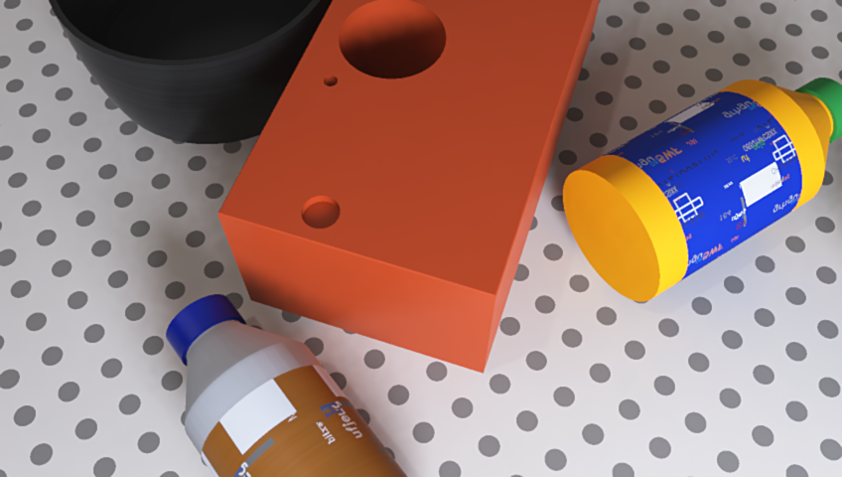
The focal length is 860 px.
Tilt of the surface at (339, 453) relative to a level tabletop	23°
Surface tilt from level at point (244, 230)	90°
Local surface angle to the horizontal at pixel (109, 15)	78°
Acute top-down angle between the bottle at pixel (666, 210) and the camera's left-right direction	32°
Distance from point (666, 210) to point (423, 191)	10 centimetres
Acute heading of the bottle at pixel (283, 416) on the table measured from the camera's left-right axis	52°
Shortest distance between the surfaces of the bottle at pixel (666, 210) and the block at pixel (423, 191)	1 centimetre
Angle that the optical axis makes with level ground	60°
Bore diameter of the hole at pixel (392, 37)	5 centimetres
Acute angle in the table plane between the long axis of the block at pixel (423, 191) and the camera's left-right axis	71°
